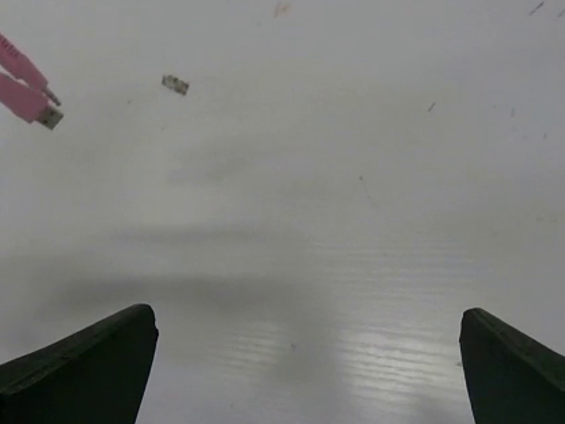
Query: How far does pixel 224,354 lie from the point of view of this shot (cm)? Just the number.
Result: 32.2
Query: How far does pixel 318,307 lie from the point of view of this shot (cm)? Just the number.
Result: 30.3
Query: How far does pixel 398,150 lie from the point of view of this shot (cm)? Just the number.
Result: 31.3
Query: How far does pixel 306,271 lie from the point of view of this shot (cm)? Just the number.
Result: 31.5
Query: How far does pixel 359,381 lie from the point of view of this shot (cm)? Just the number.
Result: 27.7
Query: How far does pixel 413,8 lie from the point of view of this shot (cm)? Just the number.
Result: 34.4
